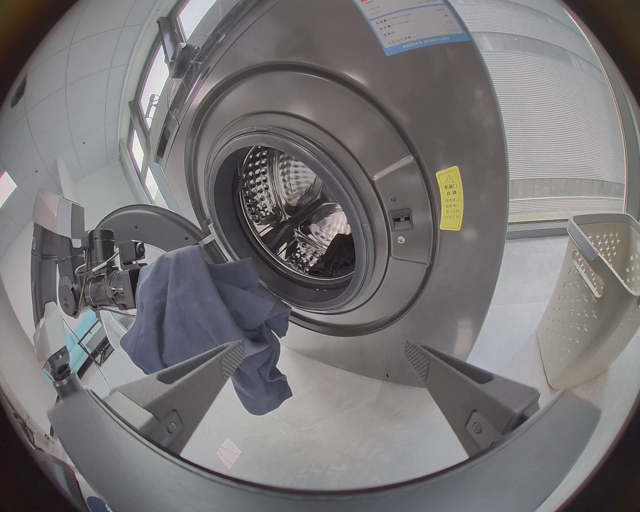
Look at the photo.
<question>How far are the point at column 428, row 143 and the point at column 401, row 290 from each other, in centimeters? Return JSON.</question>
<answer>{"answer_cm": 16.3}</answer>
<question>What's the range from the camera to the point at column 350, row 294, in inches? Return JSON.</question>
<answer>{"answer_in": 9.9}</answer>
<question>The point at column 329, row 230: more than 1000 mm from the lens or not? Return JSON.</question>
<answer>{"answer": false}</answer>
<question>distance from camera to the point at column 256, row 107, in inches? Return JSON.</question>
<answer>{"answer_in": 5.8}</answer>
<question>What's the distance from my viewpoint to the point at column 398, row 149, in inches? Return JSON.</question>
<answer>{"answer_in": 4.7}</answer>
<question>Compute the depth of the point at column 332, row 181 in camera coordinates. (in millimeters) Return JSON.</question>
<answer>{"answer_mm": 163}</answer>
